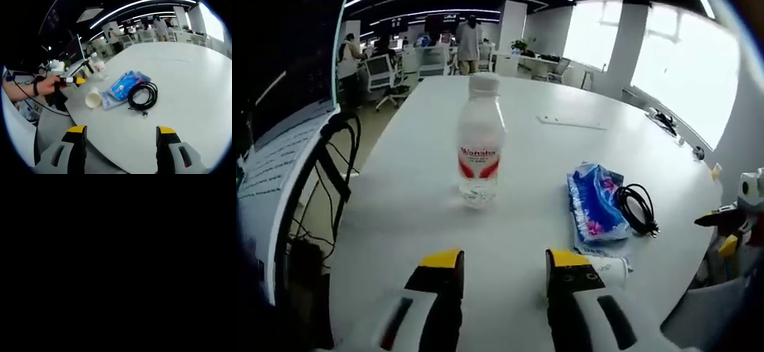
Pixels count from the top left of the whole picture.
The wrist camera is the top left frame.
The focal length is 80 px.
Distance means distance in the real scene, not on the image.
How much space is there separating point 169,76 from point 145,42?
9.088ft

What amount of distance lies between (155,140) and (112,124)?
138 mm

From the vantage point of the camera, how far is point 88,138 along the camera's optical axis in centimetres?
21.3

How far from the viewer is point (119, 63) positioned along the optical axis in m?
0.601

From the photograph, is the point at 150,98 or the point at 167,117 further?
the point at 150,98

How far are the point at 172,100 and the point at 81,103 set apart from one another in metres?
0.424

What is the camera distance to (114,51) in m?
3.442

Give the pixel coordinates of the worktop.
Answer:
(188,80)

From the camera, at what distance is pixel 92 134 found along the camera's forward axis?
223 millimetres

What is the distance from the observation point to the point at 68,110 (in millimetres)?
386

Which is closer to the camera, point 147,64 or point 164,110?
point 164,110

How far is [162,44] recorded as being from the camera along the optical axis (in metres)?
0.650

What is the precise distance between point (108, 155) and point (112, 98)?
0.208 meters

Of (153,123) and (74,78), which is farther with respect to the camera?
(74,78)

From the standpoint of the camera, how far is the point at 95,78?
54.3 centimetres

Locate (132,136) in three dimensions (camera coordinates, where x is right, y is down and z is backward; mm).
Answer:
(35, 124, -177)

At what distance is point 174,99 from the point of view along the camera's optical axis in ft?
0.661

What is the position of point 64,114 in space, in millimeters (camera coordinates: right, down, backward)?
(-305, 136, -327)
